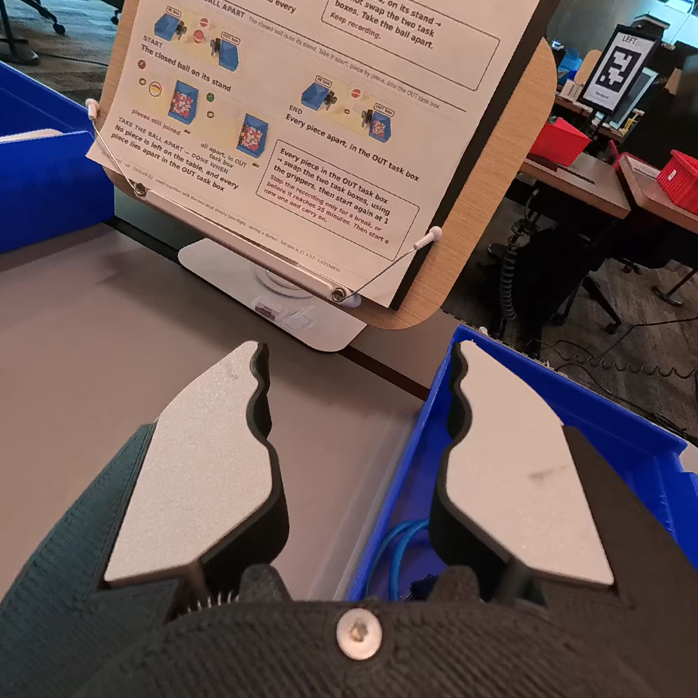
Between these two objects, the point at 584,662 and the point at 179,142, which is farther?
the point at 179,142

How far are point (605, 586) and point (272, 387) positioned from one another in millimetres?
321

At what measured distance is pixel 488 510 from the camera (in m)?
0.07

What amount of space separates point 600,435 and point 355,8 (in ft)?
1.29

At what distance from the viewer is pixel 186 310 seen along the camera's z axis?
1.302ft

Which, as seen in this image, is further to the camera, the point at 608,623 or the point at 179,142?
the point at 179,142

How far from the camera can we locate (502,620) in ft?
0.16

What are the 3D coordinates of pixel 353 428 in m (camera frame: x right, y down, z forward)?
(0.005, 0.075, 0.350)

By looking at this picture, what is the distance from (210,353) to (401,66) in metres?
0.28

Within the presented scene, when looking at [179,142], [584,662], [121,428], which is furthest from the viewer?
[179,142]

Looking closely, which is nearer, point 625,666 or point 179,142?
point 625,666

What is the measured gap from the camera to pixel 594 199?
1276mm

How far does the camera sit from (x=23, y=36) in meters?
2.80

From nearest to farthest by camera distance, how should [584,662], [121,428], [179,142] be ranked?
[584,662]
[121,428]
[179,142]

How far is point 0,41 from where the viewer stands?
256.5 cm

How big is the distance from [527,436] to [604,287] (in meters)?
3.15

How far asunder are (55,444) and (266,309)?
0.22 meters

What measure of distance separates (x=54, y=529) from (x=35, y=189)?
42.4cm

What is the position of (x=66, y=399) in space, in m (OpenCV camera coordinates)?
(-0.214, 0.040, 0.295)

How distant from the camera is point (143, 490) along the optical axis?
0.07 metres

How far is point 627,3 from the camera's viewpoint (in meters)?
4.63

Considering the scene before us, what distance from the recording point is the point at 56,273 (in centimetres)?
38.3

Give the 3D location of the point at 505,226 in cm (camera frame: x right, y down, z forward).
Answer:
(118.0, -90.8, 290.1)
